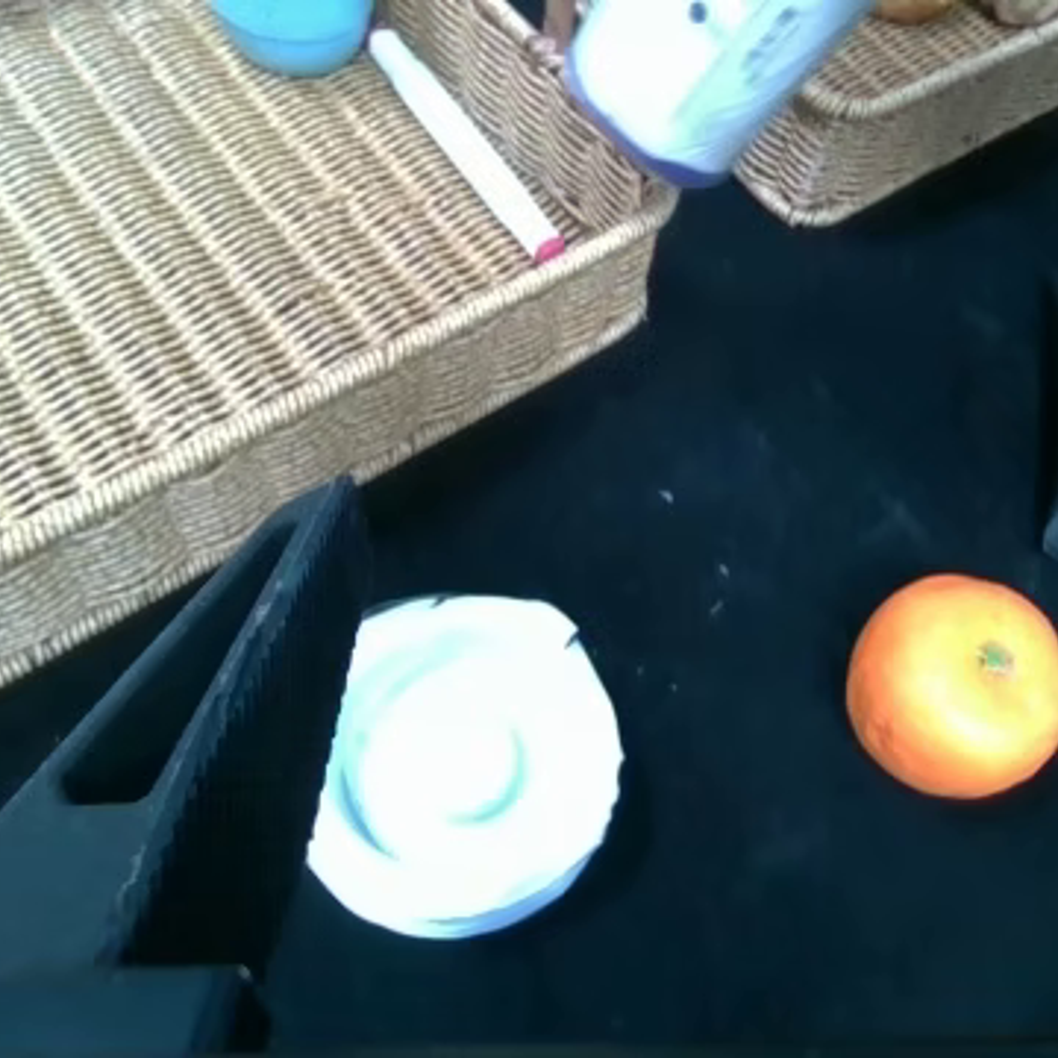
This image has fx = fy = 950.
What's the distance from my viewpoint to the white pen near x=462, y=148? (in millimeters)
418 mm
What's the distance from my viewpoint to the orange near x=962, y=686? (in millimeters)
304 mm
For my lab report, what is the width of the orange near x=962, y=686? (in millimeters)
73 mm
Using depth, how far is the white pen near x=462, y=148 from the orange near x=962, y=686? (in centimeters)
30.5 cm
